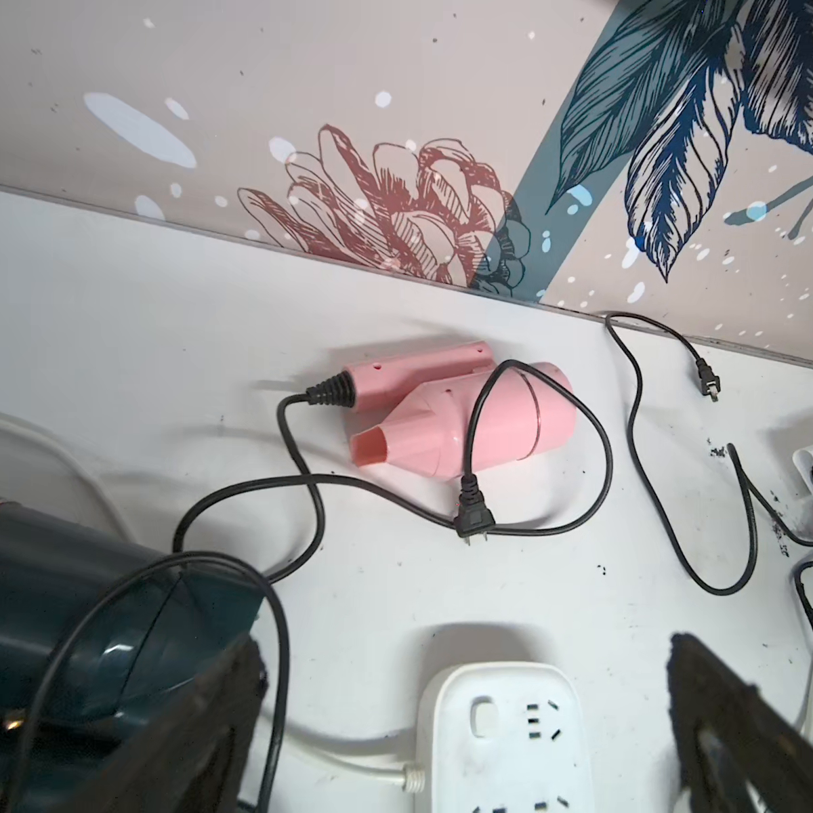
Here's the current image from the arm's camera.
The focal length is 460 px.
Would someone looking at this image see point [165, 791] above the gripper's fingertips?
No
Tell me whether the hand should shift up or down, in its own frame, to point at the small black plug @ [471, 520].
Down
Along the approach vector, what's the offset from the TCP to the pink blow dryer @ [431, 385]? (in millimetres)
209 mm
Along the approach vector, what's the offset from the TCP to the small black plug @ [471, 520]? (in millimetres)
180 mm
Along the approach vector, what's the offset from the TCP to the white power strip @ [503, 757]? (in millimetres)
75 mm
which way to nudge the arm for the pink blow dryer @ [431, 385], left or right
Left
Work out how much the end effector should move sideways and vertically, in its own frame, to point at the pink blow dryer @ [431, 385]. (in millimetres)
Left 20 mm, down 41 mm
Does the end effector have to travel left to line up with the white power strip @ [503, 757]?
No
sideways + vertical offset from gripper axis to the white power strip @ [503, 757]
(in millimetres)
Right 22 mm, down 184 mm
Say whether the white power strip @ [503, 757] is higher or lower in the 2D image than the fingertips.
Lower
